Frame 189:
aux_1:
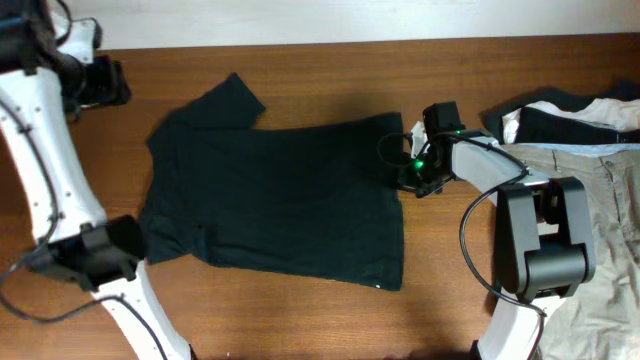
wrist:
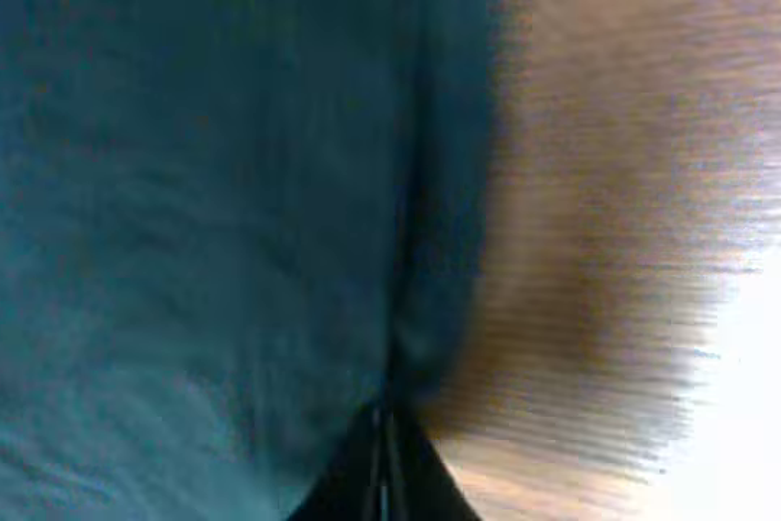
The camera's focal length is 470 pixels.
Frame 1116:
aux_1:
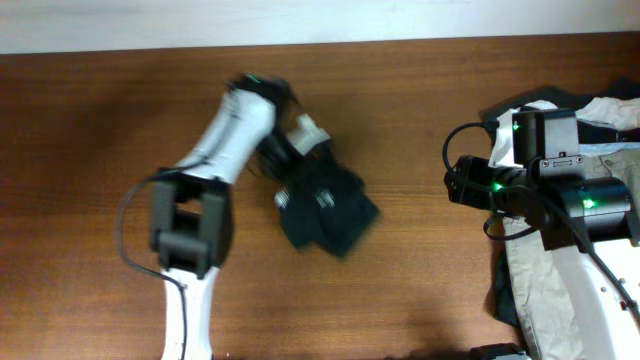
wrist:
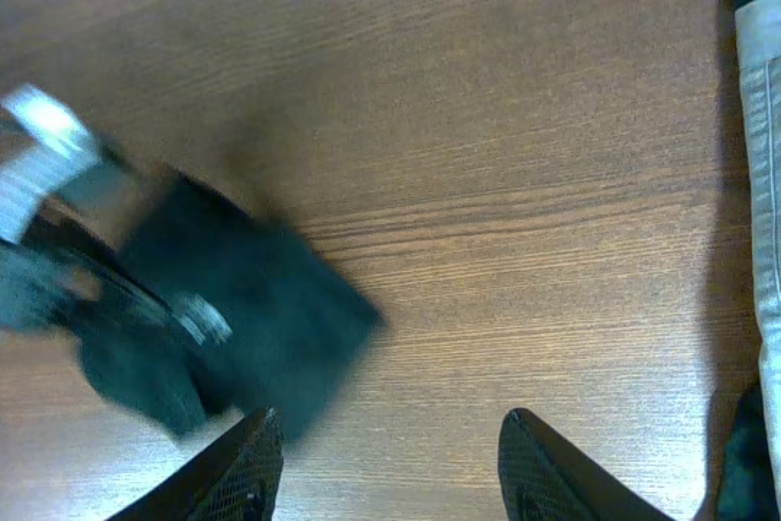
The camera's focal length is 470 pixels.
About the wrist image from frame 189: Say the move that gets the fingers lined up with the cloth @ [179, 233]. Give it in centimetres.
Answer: left 4.8 and up 3.2
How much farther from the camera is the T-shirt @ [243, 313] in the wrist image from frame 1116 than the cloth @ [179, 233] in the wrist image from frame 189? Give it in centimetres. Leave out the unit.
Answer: 25.8
